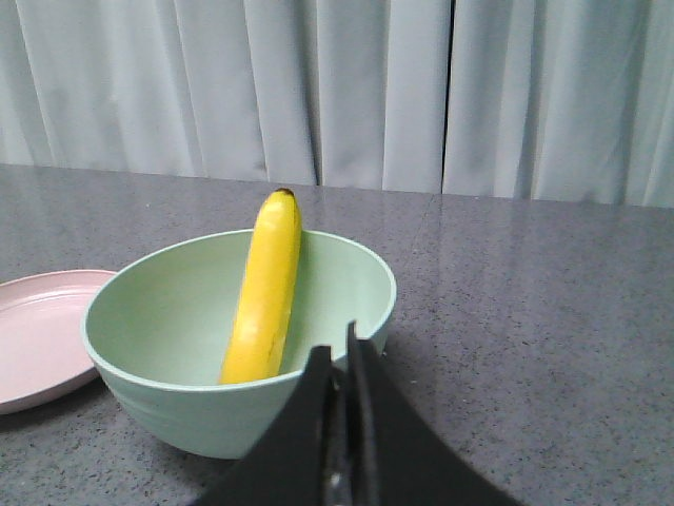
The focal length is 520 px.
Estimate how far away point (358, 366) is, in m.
0.099
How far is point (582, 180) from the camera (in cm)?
71.7
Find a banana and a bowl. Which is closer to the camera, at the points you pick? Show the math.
Banana: pixel (254, 353), depth ≈ 35.7 cm
Bowl: pixel (158, 322), depth ≈ 39.2 cm
Depths: 35.7 < 39.2
Closer to the camera: banana
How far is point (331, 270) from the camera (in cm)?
41.8
